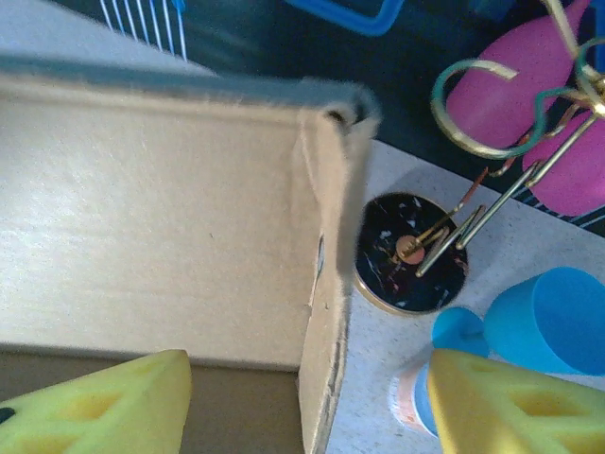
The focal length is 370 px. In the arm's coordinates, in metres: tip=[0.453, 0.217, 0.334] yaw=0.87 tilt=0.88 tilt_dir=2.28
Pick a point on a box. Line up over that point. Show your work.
Box: pixel (181, 210)
Spot straight below the gripper: (267, 381)
Error right in the picture ≈ -0.043 m
Error up in the picture ≈ 0.062 m
Picture right, in the arm's axes = (cos(yaw), sin(yaw)) = (cos(0.87), sin(0.87)) = (0.645, 0.764)
Picture up, in the arm's axes = (-sin(yaw), cos(yaw)) = (-0.764, 0.645)
Move = error right × picture right + error up × picture up = -0.043 × (0.645, 0.764) + 0.062 × (-0.764, 0.645) = (-0.075, 0.007) m
Target = tip + move = (0.453, 0.217) + (-0.075, 0.007) = (0.378, 0.224) m
Length of the move = √((-0.075)² + 0.007²) = 0.075 m
Lined up to begin with (within 0.02 m)? 0.075 ≥ 0.02, so no
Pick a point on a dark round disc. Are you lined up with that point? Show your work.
Dark round disc: pixel (395, 215)
Spot straight below the gripper: (267, 381)
Error right in the picture ≈ 0.166 m
Error up in the picture ≈ 0.194 m
Picture right, in the arm's axes = (cos(yaw), sin(yaw)) = (cos(0.87), sin(0.87)) = (0.645, 0.764)
Picture up, in the arm's axes = (-sin(yaw), cos(yaw)) = (-0.764, 0.645)
Move = error right × picture right + error up × picture up = 0.166 × (0.645, 0.764) + 0.194 × (-0.764, 0.645) = (-0.041, 0.252) m
Target = tip + move = (0.453, 0.217) + (-0.041, 0.252) = (0.412, 0.469) m
Length of the move = √((-0.041)² + 0.252²) = 0.255 m
Lined up (within 0.02 m)? 0.255 ≥ 0.02, so no
